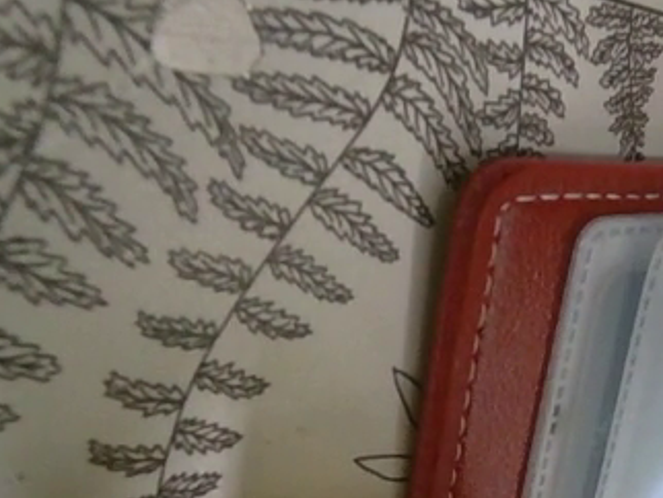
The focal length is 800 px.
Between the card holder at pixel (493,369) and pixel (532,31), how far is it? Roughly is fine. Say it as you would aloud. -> Three centimetres
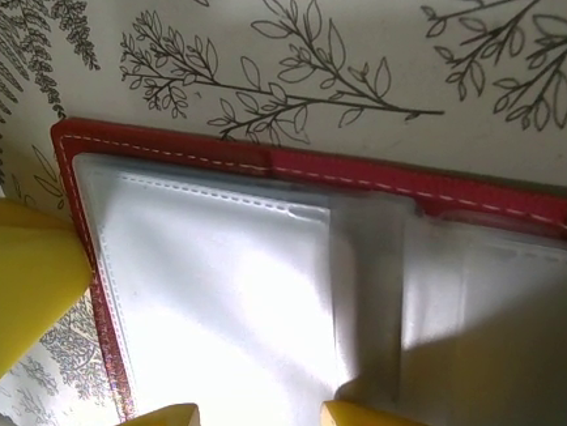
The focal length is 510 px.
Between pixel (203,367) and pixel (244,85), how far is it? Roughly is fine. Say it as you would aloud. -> Seven centimetres
